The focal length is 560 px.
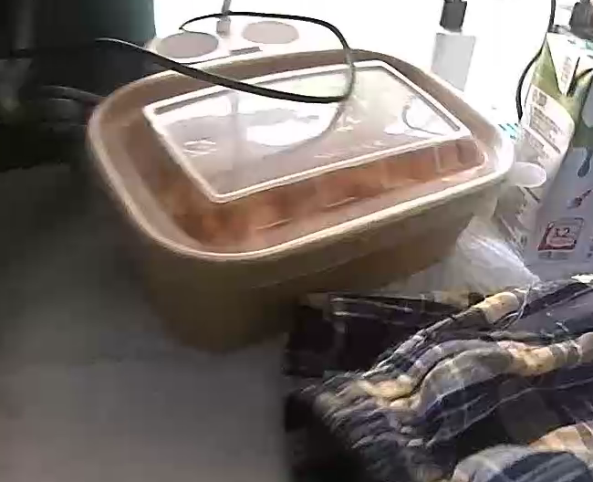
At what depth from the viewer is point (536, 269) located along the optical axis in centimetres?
25.4

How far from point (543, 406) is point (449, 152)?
0.116 m

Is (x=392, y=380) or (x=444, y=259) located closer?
(x=392, y=380)

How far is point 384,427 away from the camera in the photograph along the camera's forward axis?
0.135m

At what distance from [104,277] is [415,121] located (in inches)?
5.79

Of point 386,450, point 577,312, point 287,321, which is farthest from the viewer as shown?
point 287,321

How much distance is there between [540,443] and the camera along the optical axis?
12.7cm

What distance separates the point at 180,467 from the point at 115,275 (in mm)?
100

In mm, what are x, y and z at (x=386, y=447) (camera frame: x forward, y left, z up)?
(131, -21, -51)

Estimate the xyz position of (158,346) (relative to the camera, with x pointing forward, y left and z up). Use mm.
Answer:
(209, 54, -37)

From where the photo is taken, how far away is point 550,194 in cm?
23.4

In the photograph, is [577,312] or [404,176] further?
[404,176]

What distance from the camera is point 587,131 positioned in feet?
0.702

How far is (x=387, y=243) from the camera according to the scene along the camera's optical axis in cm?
19.5

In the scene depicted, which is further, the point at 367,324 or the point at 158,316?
the point at 158,316

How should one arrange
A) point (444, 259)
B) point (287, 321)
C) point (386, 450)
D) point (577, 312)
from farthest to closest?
point (444, 259), point (287, 321), point (577, 312), point (386, 450)

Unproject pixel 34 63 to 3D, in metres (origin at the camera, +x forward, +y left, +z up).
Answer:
(0.192, 0.103, 0.072)

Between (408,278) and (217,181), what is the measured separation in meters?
0.100

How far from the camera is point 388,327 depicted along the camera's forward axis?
0.565 ft

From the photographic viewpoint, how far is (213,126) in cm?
20.8

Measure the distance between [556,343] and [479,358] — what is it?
3.0 centimetres

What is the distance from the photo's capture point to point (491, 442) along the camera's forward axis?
0.425 feet
